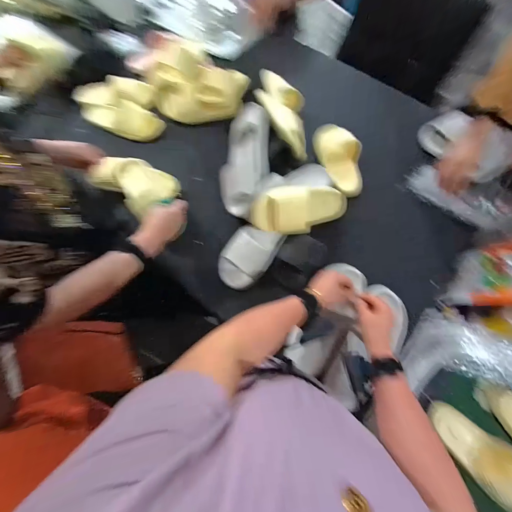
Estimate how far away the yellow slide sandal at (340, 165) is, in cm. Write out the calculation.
Endpoints: (317, 129), (360, 193)
Physical size ≈ 23.4 cm
Size in the image = √((360 − 317)² + (193 − 129)²) = 77 px
Focal length ≈ 240 px
Distance from the camera = focal length × physical size / size in the image = 240 × 23.4 / 77 = 72.9 cm
